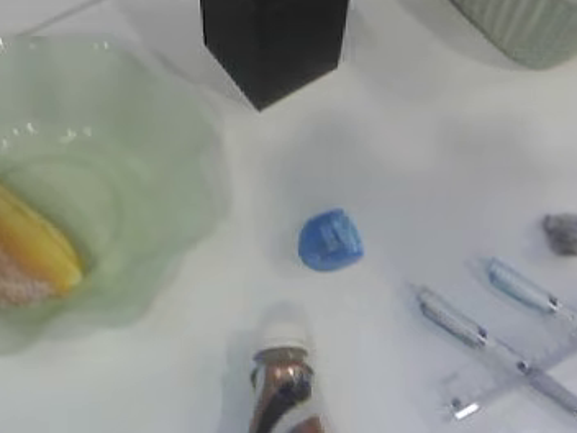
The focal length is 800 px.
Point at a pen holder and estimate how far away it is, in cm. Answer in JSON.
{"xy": [276, 41], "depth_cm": 51.6}
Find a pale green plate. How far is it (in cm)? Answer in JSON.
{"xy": [90, 135], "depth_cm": 54.6}
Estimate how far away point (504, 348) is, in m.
0.515
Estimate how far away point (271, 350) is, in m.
0.468
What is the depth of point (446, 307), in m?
0.520
